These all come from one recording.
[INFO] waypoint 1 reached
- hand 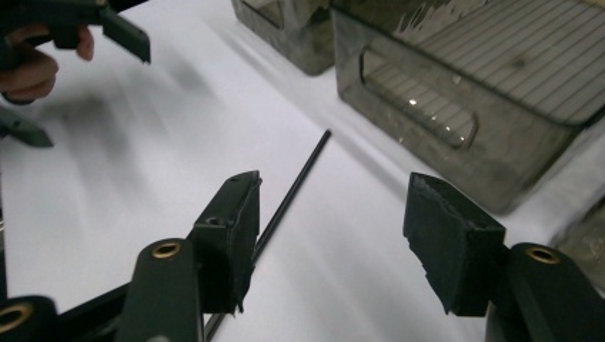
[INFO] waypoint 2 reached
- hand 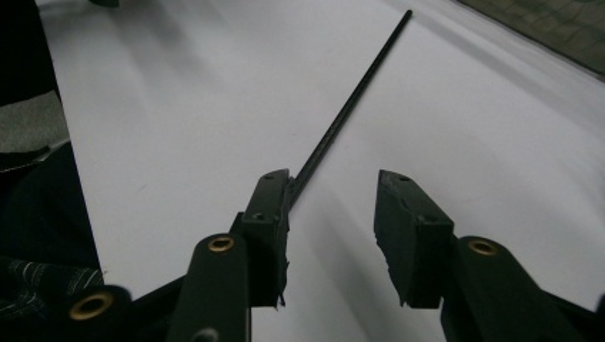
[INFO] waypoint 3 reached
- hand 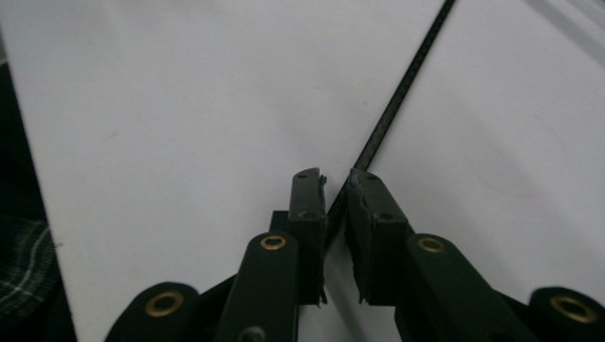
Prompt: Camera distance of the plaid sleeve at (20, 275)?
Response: It's roughly 18.5 cm from the lens.

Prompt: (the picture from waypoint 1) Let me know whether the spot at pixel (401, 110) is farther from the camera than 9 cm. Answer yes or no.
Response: Yes.

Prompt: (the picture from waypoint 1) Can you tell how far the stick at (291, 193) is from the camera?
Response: Roughly 20.7 cm from the viewpoint.

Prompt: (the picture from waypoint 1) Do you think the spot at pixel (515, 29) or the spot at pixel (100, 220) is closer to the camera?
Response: Looks like the spot at pixel (100, 220).

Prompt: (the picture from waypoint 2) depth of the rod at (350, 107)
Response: Close to 17.7 cm.

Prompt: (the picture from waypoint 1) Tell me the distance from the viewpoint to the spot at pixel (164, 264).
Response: Close to 6.2 cm.

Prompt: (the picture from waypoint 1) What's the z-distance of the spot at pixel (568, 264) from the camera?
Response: Somewhere near 6.3 cm.

